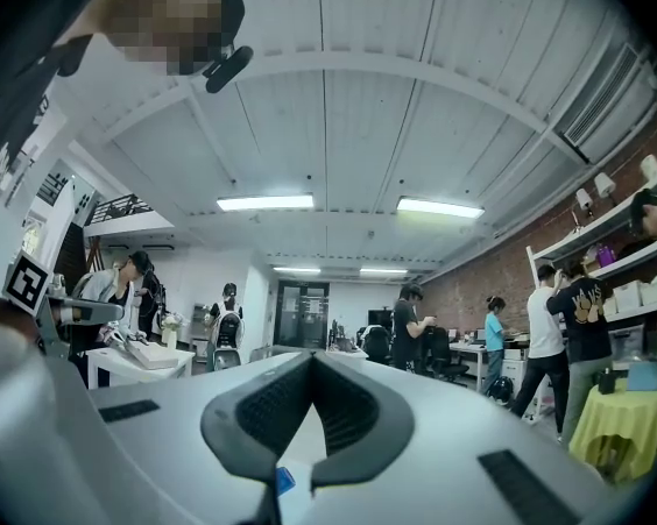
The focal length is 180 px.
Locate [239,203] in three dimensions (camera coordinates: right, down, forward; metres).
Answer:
(-1.067, -0.726, 1.915)

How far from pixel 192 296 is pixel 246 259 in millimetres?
1584

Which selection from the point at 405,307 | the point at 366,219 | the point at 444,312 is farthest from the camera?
the point at 444,312

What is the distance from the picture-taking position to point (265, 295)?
4.767 metres

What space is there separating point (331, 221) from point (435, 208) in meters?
1.652

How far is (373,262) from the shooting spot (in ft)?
15.336

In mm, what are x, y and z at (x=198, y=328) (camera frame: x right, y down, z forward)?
(-2407, 1246, 2671)

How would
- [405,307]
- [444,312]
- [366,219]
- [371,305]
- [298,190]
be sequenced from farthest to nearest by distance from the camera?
[371,305] > [444,312] > [366,219] > [298,190] > [405,307]

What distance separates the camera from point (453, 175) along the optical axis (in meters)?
1.844

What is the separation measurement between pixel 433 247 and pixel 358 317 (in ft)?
9.719

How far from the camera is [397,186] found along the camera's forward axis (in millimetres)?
2168

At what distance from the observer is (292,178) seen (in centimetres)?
211.5

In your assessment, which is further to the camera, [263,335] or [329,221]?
[263,335]

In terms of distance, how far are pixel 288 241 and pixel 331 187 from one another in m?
1.925

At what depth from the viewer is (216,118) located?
1247mm

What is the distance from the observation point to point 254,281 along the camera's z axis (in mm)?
4098

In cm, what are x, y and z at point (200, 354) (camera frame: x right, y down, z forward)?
(-253.2, 185.9, 276.8)

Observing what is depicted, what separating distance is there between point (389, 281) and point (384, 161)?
14.628 ft

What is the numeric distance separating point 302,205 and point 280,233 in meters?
1.676

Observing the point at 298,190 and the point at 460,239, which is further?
the point at 460,239

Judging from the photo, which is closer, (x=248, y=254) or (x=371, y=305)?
(x=248, y=254)

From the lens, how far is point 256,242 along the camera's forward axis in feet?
12.986

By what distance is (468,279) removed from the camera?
339.4cm
